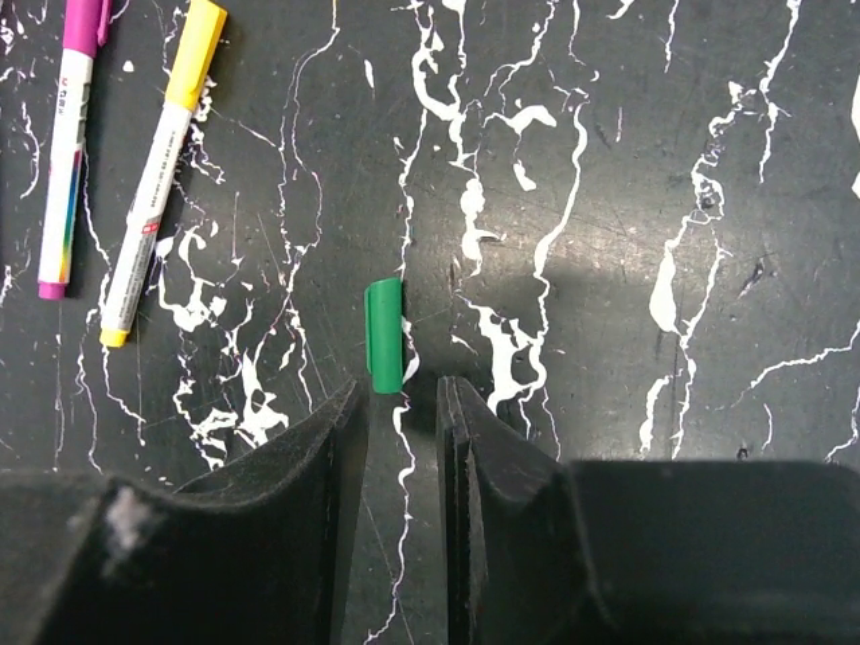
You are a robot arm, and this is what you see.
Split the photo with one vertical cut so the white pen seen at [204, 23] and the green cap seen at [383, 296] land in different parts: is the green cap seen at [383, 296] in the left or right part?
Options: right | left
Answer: right
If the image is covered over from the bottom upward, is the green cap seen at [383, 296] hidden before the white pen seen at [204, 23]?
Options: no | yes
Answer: yes
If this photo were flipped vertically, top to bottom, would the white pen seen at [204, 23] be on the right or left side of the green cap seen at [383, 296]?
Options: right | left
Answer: left
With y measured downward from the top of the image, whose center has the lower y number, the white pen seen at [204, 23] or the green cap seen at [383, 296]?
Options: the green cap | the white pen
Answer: the white pen
